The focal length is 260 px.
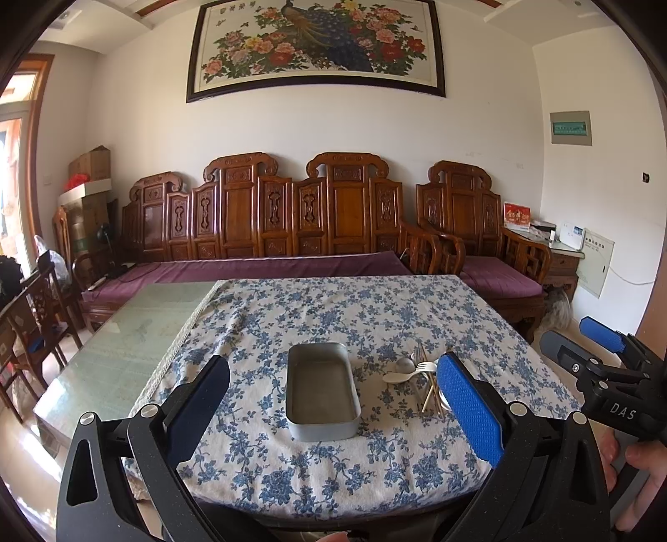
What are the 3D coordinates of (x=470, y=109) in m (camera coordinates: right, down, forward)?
(0.997, -1.268, 1.344)

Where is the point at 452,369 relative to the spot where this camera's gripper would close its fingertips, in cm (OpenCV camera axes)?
(5.3, 0.3, -3.0)

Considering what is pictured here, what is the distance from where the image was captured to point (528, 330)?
1.21 m

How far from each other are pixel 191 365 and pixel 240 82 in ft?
5.64

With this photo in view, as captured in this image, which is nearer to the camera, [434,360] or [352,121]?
[434,360]

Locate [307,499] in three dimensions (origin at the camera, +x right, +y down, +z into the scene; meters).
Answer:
(-0.037, 0.308, 0.270)

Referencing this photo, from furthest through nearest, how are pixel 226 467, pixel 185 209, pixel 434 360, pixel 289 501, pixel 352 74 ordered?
pixel 185 209 > pixel 352 74 > pixel 434 360 > pixel 226 467 > pixel 289 501

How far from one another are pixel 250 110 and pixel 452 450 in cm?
190.0

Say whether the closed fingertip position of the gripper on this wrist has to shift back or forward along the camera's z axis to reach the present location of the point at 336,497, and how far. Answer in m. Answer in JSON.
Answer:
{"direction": "forward", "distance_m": 0.142}

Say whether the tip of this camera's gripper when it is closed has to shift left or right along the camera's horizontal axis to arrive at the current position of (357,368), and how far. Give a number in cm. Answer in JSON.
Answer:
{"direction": "right", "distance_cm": 5.4}

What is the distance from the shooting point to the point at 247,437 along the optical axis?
366 mm

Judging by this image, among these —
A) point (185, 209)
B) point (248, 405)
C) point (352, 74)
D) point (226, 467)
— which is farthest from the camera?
point (185, 209)

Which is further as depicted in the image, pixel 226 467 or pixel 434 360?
pixel 434 360

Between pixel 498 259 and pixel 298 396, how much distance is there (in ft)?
5.49

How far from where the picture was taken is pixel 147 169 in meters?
1.42

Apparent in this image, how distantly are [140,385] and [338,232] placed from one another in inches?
53.47

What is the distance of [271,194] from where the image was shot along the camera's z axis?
1.52 metres

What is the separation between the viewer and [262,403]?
0.44 metres

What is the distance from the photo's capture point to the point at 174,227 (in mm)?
1523

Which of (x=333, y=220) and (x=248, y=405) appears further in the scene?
(x=333, y=220)

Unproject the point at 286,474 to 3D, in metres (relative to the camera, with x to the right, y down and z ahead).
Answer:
(-0.071, 0.291, 0.309)

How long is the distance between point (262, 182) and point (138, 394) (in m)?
1.40

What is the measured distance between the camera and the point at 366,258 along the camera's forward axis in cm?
149.9

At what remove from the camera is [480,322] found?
0.69 meters

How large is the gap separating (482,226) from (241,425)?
184.2 centimetres

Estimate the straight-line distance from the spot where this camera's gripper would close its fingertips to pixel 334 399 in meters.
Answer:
0.38

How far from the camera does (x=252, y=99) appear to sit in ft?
4.29
